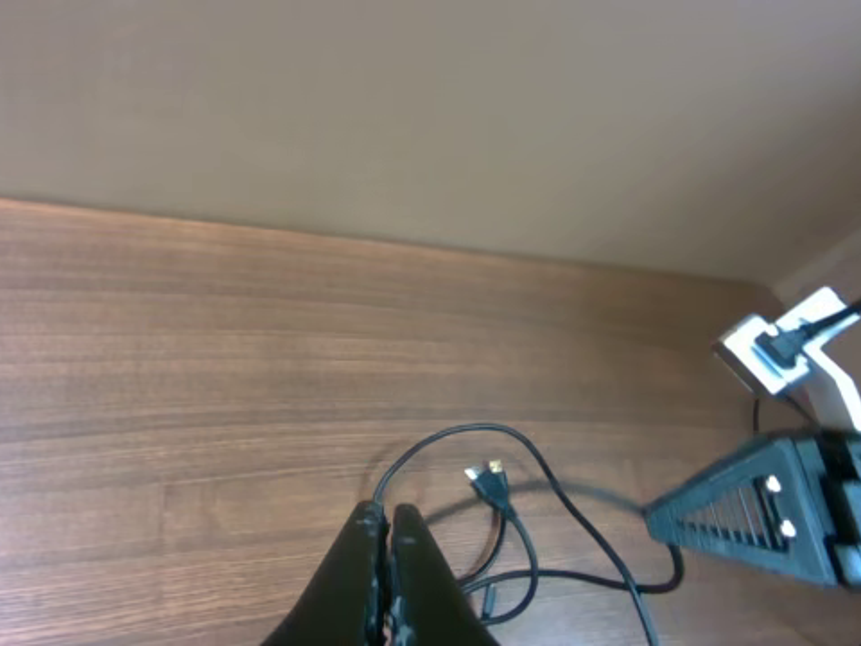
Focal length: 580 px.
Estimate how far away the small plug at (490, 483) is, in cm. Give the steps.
Physical size ≈ 4.6 cm
Endpoints: (483, 467), (503, 514)
Apparent size = √((503 − 483)² + (514 − 467)²) = 51 px
Distance = focal length × physical size ÷ apparent size = 580 × 4.6 ÷ 51 = 52.3 cm
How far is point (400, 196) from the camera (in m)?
0.640
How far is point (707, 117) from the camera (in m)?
0.626
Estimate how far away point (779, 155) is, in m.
0.700
